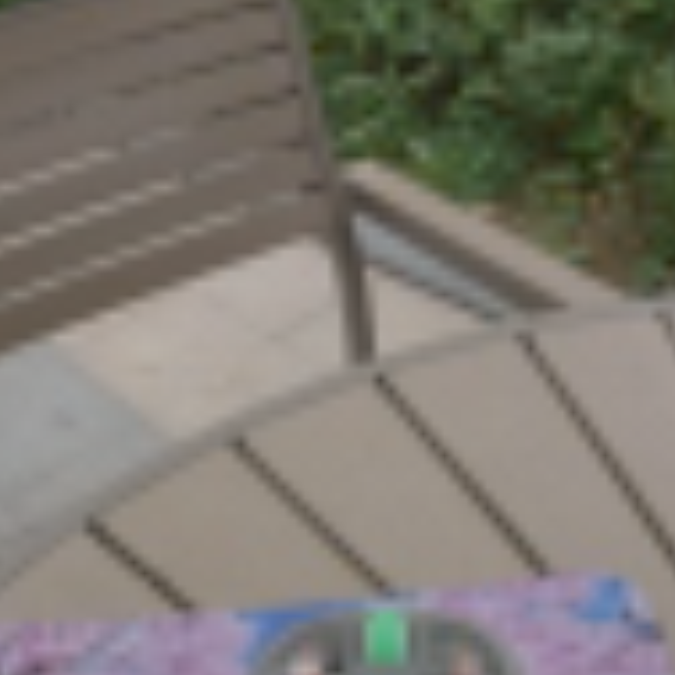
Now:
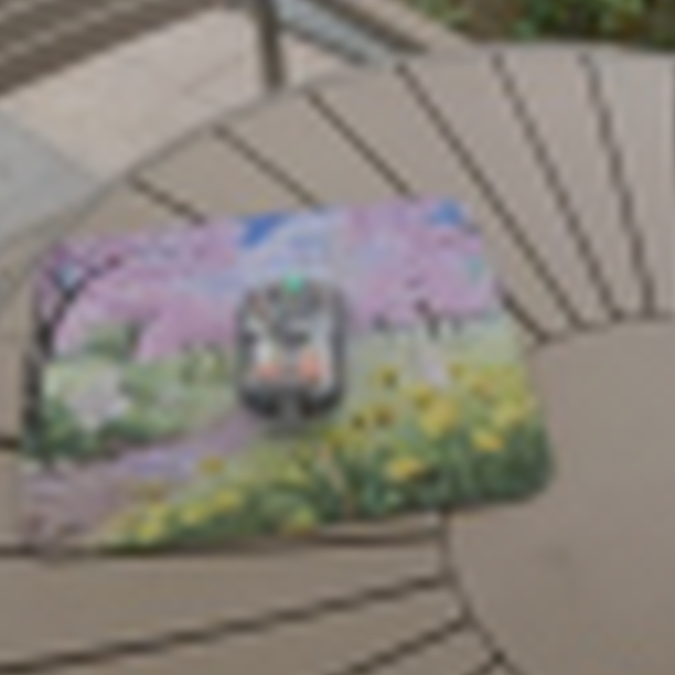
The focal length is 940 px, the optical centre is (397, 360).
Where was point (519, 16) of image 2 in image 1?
[644, 251]
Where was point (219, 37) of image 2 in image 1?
[306, 276]
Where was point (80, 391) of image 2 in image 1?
out of view
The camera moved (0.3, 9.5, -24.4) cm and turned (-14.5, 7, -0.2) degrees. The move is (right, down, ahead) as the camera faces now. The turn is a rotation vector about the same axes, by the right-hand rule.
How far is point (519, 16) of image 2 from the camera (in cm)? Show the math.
Match in image 1: (644, 251)
Lens distortion: too large to triangulate
Depth ≈ 209.8 cm
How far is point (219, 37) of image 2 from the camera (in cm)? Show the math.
Match in image 1: (306, 276)
Lens distortion: too large to triangulate
Depth ≈ 215.0 cm
